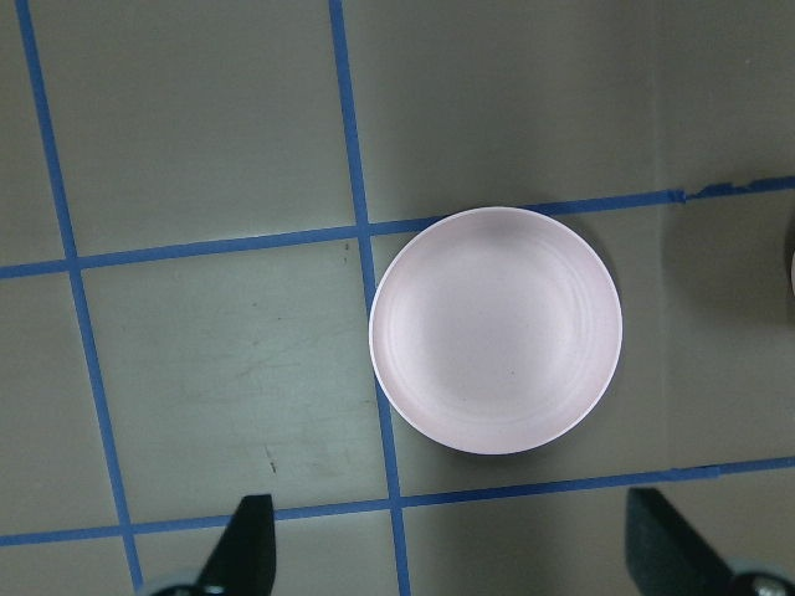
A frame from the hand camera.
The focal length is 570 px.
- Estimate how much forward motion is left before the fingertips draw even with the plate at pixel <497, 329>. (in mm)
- Roughly 319 mm ahead of the tips.
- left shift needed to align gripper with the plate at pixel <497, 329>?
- No.
